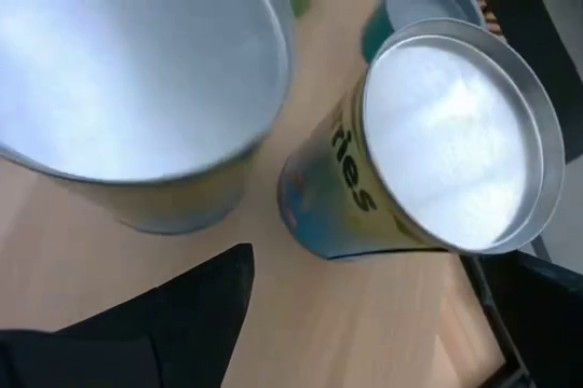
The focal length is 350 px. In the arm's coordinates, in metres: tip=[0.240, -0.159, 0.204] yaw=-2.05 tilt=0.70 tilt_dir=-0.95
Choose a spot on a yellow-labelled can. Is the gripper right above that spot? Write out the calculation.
Yellow-labelled can: at (452, 162)
Spot straight below the gripper: (377, 256)
Offset right in the image ≈ 0.009 m
Offset up in the image ≈ 0.023 m
Image right, in the arm's axes = (cos(yaw), sin(yaw)) = (cos(-2.05), sin(-2.05)) = (-0.461, -0.887)
Image up, in the arm's axes = (-sin(yaw), cos(yaw)) = (0.887, -0.461)
Move = offset right · image right + offset up · image up = 0.009 · (-0.461, -0.887) + 0.023 · (0.887, -0.461) = (0.016, -0.019) m
Target = tip + move = (0.240, -0.159) + (0.016, -0.019) = (0.256, -0.178) m
Distance to move = √(0.016² + (-0.019)²) = 0.025 m
Lined up (within 0.02 m)? 0.025 ≥ 0.02, so no
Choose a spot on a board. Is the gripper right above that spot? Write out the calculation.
Board: at (322, 302)
Spot straight below the gripper: (377, 256)
Offset right in the image ≈ 0.005 m, ignoring height (the point only appears left of the landing spot because of the viewpoint)
Offset up in the image ≈ -0.016 m
Image right, in the arm's axes = (cos(yaw), sin(yaw)) = (cos(-2.05), sin(-2.05)) = (-0.461, -0.887)
Image up, in the arm's axes = (-sin(yaw), cos(yaw)) = (0.887, -0.461)
Move = offset right · image right + offset up · image up = 0.005 · (-0.461, -0.887) + (-0.016) · (0.887, -0.461) = (-0.016, 0.003) m
Target = tip + move = (0.240, -0.159) + (-0.016, 0.003) = (0.224, -0.156) m
Distance to move = √((-0.016)² + 0.003²) = 0.016 m
Lined up (within 0.02 m)? 0.016 < 0.02, so yes
